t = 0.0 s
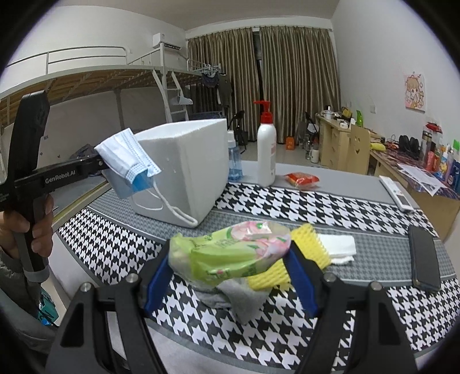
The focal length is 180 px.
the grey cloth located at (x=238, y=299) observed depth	15.7 cm.
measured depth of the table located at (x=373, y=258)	19.4 cm.
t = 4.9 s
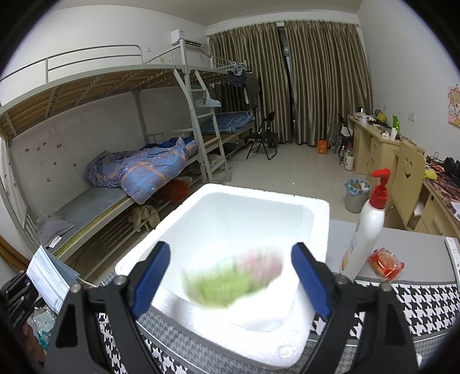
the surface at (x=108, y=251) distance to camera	123.3 cm.
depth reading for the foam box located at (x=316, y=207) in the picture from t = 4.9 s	18.1 cm.
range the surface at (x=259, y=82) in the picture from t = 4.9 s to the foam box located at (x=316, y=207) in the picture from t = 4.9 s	371.9 cm.
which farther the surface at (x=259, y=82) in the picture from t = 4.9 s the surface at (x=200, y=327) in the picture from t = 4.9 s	The surface at (x=259, y=82) in the picture from t = 4.9 s.
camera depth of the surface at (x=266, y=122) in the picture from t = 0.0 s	35.3 cm.
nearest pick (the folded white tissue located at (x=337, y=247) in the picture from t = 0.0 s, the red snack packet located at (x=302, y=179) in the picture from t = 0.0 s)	The folded white tissue.
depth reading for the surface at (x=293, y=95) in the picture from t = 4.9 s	292.0 cm.
